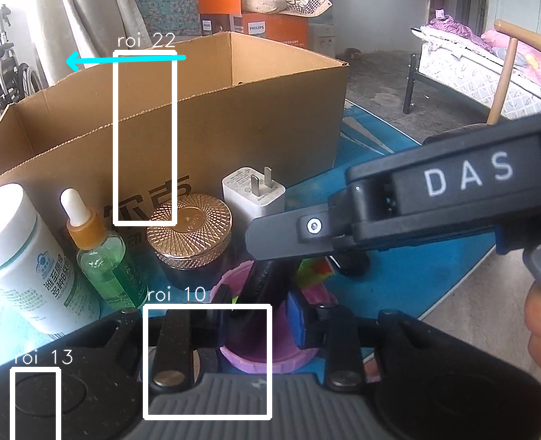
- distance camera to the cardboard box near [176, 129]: 0.178 meters
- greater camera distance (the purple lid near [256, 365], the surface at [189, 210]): the surface at [189, 210]
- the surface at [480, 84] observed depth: 1.061 meters
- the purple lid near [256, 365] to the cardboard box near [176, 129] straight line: 0.148 meters
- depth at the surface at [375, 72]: 2.107 meters
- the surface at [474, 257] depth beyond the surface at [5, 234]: 0.121 meters
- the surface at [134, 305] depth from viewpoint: 0.196 meters
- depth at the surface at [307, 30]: 1.390 meters
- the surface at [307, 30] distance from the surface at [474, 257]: 1.583 meters
